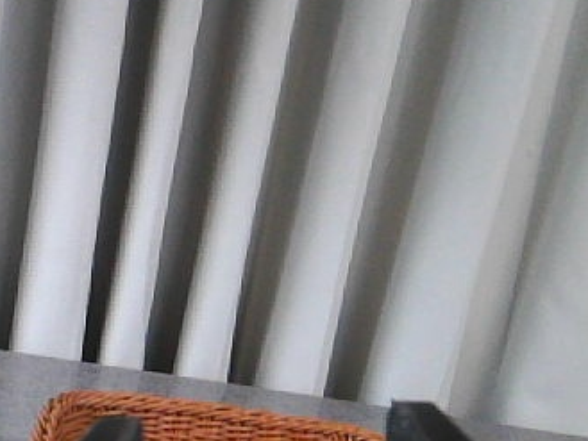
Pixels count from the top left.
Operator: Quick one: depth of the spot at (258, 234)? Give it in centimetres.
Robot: It's 80.4 cm away.
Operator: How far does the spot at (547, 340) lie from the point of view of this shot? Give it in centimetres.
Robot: Roughly 83.5 cm from the viewpoint.
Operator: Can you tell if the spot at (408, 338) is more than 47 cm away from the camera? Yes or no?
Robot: Yes
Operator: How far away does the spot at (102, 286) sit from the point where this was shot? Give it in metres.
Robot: 0.792 m, roughly.
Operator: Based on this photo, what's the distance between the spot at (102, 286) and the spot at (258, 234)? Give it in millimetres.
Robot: Around 149 mm.
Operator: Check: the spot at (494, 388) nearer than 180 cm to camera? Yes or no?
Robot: Yes
